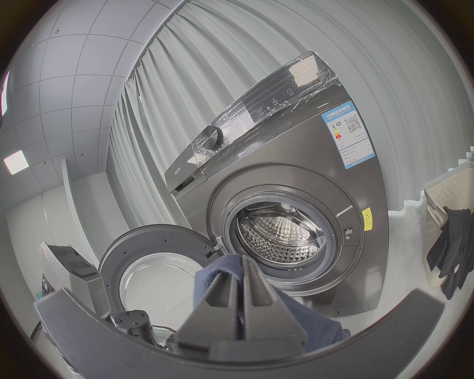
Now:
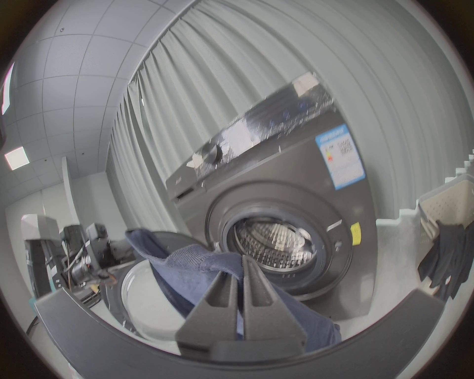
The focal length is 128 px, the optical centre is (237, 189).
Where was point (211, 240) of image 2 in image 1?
[213, 234]
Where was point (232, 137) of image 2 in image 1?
[233, 119]
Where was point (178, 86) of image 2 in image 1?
[176, 81]
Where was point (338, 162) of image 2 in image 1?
[346, 140]
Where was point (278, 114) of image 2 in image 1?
[281, 92]
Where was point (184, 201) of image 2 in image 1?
[184, 192]
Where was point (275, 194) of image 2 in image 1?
[281, 178]
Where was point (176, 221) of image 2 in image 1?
[175, 216]
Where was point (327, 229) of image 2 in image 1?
[337, 215]
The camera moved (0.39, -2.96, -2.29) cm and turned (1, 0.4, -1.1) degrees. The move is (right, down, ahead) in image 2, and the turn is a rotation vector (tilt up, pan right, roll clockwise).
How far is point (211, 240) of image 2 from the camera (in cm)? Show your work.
In image 1: (213, 234)
Lens distortion: small
Without the rotation = (213, 234) rotated by (-1, -0.4, 1.1) degrees = (211, 236)
Parallax in y = 236 − 240 = -4 px, too small to triangulate
Estimated depth ≈ 46.0 cm
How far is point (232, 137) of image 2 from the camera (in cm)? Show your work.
In image 1: (233, 119)
Lens distortion: too large to triangulate
Estimated depth ≈ 29.1 cm
